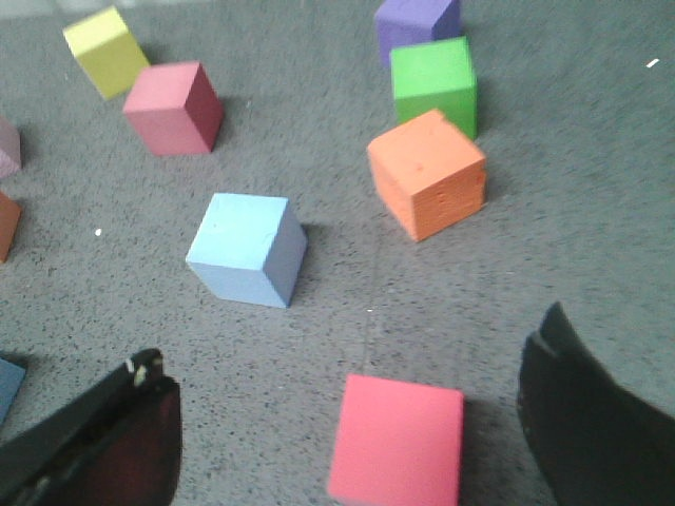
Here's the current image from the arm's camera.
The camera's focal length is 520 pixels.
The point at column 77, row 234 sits 0.472 m from the camera.
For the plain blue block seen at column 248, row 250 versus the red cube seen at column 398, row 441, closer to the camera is the red cube.
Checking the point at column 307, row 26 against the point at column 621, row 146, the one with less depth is the point at column 621, row 146.
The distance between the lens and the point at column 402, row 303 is 0.372 m.
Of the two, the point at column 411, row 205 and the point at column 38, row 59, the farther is the point at column 38, row 59.
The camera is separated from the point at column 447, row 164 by 0.355 m.
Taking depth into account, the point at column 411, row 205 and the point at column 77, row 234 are 0.308 m apart.
